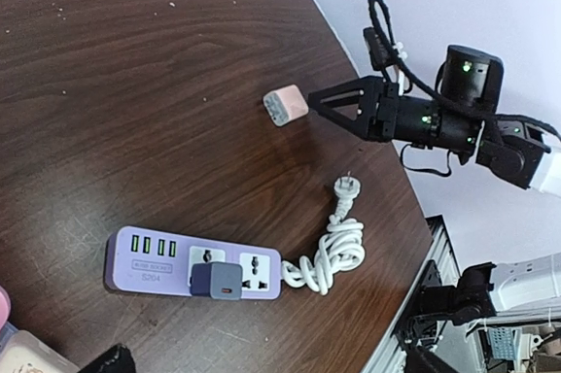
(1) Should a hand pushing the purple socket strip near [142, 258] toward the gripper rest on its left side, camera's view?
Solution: yes
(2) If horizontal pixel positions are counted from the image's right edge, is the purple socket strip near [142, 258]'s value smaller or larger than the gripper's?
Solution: larger
